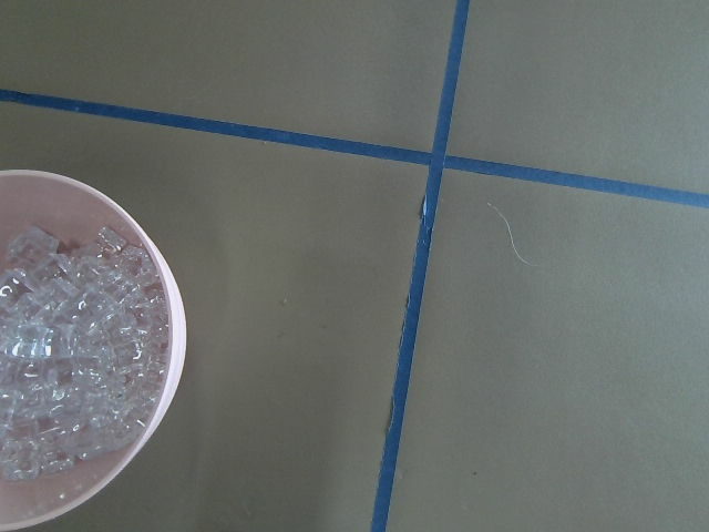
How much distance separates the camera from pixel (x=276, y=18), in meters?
I'd estimate 0.414 m.
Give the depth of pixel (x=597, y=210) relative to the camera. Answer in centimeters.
It's roughly 38.3 cm from the lens.
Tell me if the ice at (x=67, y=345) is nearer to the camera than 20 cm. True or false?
False
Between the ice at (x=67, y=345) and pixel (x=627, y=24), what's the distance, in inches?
18.6 in
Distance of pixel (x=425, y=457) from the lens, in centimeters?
It's about 36.3 cm away.
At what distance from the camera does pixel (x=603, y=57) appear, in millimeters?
It's about 399 mm away.
